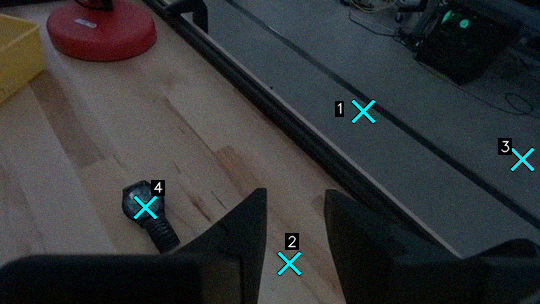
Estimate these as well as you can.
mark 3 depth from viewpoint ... 1.79 meters
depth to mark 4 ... 0.25 meters
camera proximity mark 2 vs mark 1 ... Mark 2
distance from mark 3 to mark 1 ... 1.09 meters
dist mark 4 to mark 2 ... 0.14 meters
